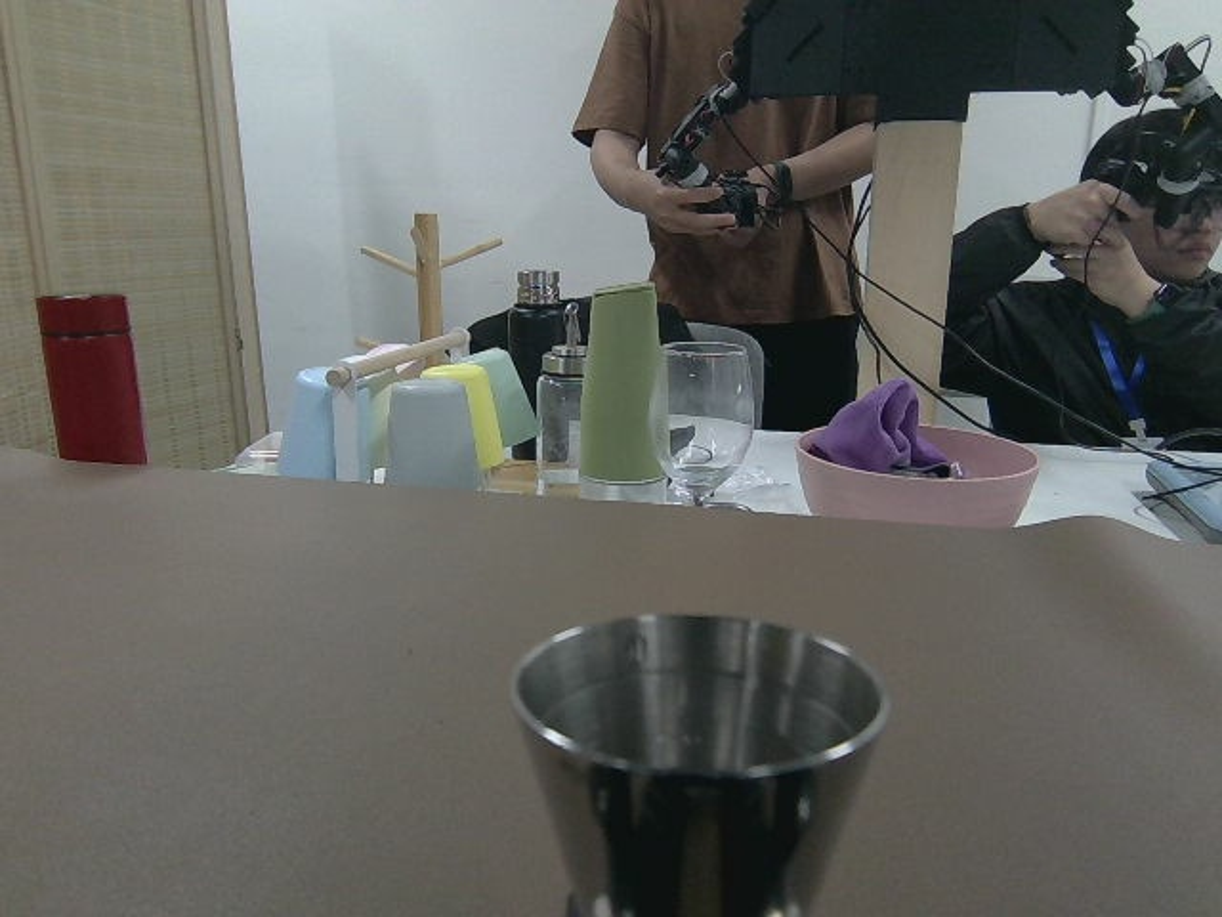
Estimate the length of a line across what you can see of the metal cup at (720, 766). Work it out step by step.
Actual size ≈ 5.5 cm
Opposite edges: (533, 766), (862, 766)
Size in pixels = 862 − 533 = 329 px
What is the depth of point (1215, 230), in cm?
118.3
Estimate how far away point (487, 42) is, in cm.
238.8
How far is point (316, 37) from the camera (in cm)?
244.0
